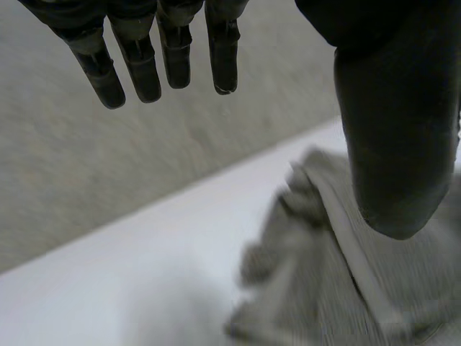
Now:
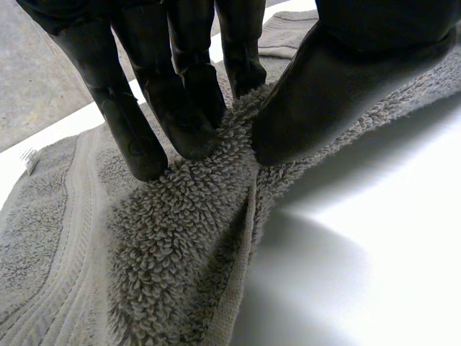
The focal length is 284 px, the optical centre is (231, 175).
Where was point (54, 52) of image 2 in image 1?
[181, 136]
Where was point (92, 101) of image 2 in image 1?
[202, 180]
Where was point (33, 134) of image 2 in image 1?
[148, 205]
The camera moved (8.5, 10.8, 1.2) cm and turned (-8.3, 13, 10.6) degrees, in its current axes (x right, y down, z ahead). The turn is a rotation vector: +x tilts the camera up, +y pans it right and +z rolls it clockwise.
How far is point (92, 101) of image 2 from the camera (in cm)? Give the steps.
Same point in image 1: (202, 180)
Lens distortion: small
With the camera's turn undone = (202, 180) rotated by (8.3, -13, -10.6) degrees = (132, 150)
Parallax in y = 150 - 101 = 49 px
Pixels from centre = 150 - 175 = -25 px
Depth = (focal length * move down - pixels from centre * move ahead) / parallax = (284 * 10.8 - (-25) * 1.2) / 49 = (3067.2 - (-30)) / 49 = 3097.2 / 49 = 63.2 cm
